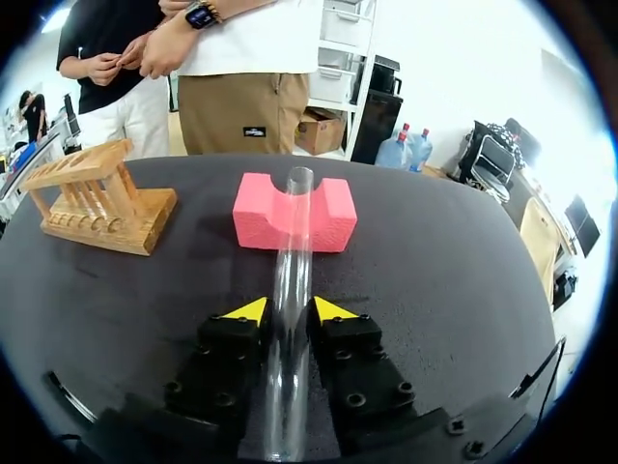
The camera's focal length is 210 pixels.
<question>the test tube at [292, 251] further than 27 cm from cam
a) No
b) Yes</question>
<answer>a)</answer>
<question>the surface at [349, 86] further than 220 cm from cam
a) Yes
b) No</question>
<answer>b)</answer>
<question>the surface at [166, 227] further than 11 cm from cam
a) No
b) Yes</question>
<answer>b)</answer>
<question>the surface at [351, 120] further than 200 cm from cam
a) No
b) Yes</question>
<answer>a)</answer>
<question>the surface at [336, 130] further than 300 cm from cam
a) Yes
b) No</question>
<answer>b)</answer>
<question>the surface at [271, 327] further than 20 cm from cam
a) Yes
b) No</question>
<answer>b)</answer>
